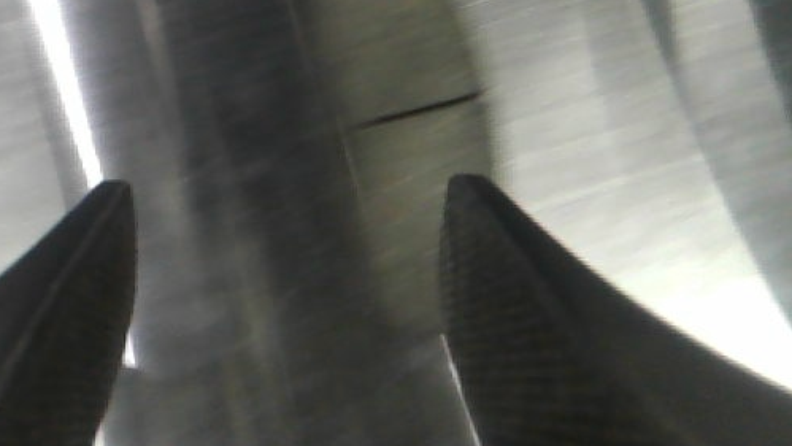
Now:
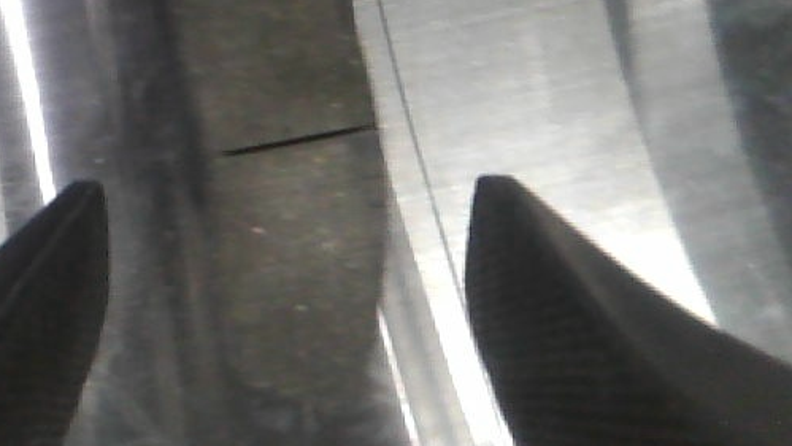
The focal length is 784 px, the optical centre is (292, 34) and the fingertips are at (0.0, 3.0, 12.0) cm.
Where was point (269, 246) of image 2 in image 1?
[403, 200]
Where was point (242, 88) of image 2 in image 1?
[377, 68]
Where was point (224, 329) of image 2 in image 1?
[371, 275]
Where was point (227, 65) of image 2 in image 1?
[366, 51]
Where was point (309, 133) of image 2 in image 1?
[430, 103]
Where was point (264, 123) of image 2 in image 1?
[395, 96]
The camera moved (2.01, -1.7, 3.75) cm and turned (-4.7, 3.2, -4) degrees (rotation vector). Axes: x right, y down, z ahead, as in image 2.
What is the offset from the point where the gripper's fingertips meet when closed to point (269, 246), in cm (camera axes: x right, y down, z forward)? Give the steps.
Same point in image 1: (403, 200)
Lens distortion: small
Corrected for the turn = (403, 200) rotated by (4.7, -3.2, 4) degrees = (348, 139)
Disparity in y = 139 - 246 = -107 px
Pixels from centre = 139 - 34 = 105 px
Depth = (focal length · move down - pixels from centre · move ahead) / disparity = (784 · (-1.7) - 105 · 3.75) / (-107) = (-1332.8 - 393.75) / (-107) = -1726.55 / (-107) = 16.1 cm
Right of the camera = (x - centre x) · depth / focal length = (269 - 292) · 16.1 / 784 = -0.5 cm
Down from the camera = (y - centre y) · depth / focal length = (246 - 34) · 16.1 / 784 = 4.4 cm
From the fingertips = (right, down, depth) - fingertips = (-0.5, 4.4, 16.1) - (0.0, 3.0, 12.0) = (-0.5, 1.4, 4.1) cm
Would the fingertips close on that exact spot? no
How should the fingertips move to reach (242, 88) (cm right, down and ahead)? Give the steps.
Same point in image 1: (377, 68)
Lens distortion: small
Corrected for the turn = (377, 68) rotated by (4.7, -3.2, 4) degrees = (333, 8)
Disparity in x = 333 - 242 = 91 px
Pixels from centre = 333 - 292 = 41 px
Depth = (focal length · move right - pixels from centre · move ahead) / disparity = (784 · 2.01 - 41 · 3.75) / 91 = (1575.84 - 153.75) / 91 = 1422.09 / 91 = 15.6 cm
Right of the camera = (x - centre x) · depth / focal length = (242 - 292) · 15.6 / 784 = -1.0 cm
Down from the camera = (y - centre y) · depth / focal length = (88 - 34) · 15.6 / 784 = 1.1 cm
From the fingertips = (right, down, depth) - fingertips = (-1.0, 1.1, 15.6) - (0.0, 3.0, 12.0) = (-1.0, -1.9, 3.6) cm
Would the fingertips close on that exact spot? no
